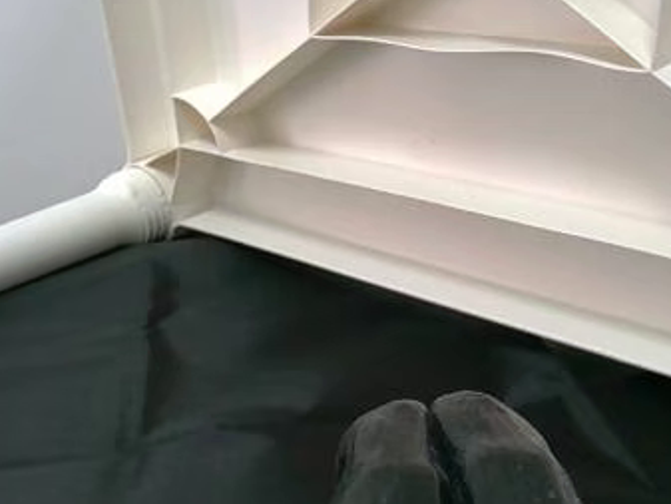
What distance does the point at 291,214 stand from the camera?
1.475ft

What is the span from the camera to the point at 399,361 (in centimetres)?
37.5

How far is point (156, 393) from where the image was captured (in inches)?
14.21

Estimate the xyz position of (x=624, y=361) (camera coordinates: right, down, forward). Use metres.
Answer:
(0.121, 0.046, 0.333)

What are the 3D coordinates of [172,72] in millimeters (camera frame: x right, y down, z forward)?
(-91, -99, 472)

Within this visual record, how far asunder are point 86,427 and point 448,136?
0.206 metres

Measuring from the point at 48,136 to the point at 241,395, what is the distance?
0.285 m

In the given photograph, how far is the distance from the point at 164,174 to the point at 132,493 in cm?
23.6

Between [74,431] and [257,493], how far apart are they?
0.089 metres

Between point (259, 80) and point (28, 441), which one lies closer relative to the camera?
point (28, 441)

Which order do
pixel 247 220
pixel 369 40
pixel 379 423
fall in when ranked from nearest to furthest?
pixel 379 423 → pixel 369 40 → pixel 247 220

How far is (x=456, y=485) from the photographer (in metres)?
0.072

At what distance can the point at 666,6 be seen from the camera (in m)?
0.282

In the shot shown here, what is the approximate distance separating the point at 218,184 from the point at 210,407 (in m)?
0.166

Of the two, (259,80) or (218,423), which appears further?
(259,80)

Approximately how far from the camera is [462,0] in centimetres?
33.7

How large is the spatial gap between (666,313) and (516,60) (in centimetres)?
11.7

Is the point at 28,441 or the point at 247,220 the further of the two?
the point at 247,220

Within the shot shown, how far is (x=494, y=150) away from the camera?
1.203 feet

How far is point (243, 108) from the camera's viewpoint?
45.2cm

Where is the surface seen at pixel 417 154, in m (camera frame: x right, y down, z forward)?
(0.040, -0.047, 0.400)

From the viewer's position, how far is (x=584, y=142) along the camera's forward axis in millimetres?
329

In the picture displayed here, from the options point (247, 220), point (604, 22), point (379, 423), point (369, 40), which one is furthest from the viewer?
point (247, 220)
